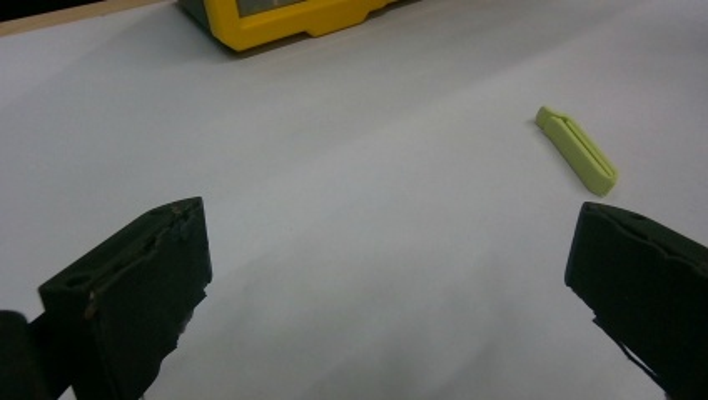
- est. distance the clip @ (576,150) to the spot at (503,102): 6 cm
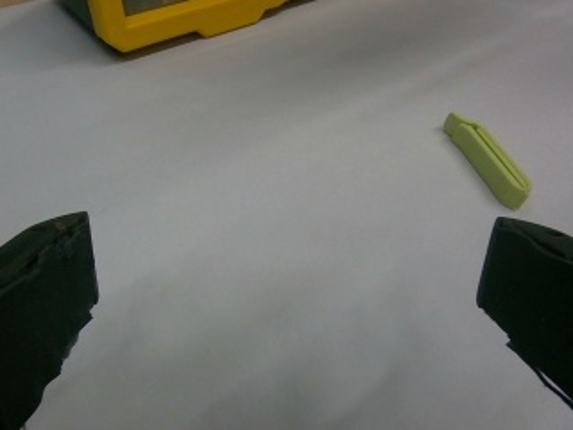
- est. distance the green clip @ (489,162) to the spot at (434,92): 8 cm
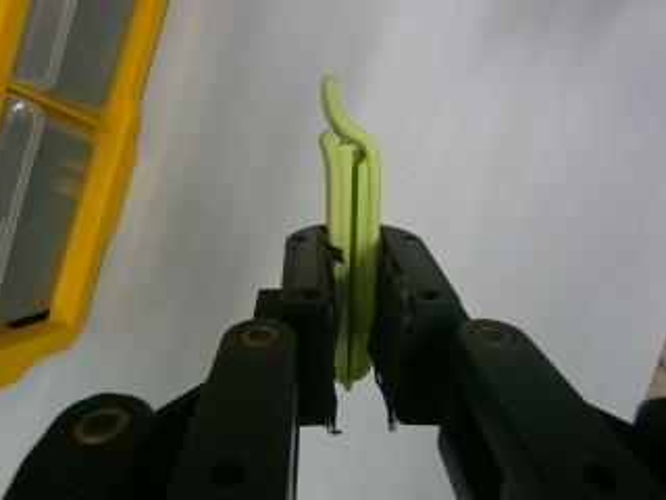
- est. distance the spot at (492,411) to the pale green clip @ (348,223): 5 cm
